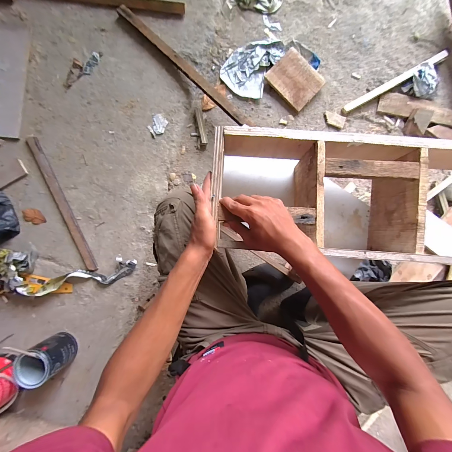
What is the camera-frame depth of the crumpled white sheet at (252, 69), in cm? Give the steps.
Edges: (269, 39), (239, 97)
Real size parallel to the image plane ~ 23.7 cm
Size in pixels = sqrt((269 - 239)**2 + (97 - 39)**2) = 65 px
Focal length ~ 230 px
Distance = focal length * real size / size in pixels = 230 * 23.7 / 65 = 83.9 cm
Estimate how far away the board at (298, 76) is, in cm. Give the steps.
Edges: (277, 61), (313, 97)
Real size parallel to the image plane ~ 18.6 cm
Size in pixels = sqrt((313 - 277)**2 + (97 - 61)**2) = 51 px
Distance = focal length * real size / size in pixels = 230 * 18.6 / 51 = 83.9 cm
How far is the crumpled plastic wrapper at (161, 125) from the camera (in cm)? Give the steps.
Edges: (159, 113), (159, 135)
Real size parallel to the image plane ~ 7.7 cm
Size in pixels = 135 - 113 = 22 px
Distance = focal length * real size / size in pixels = 230 * 7.7 / 22 = 80.5 cm
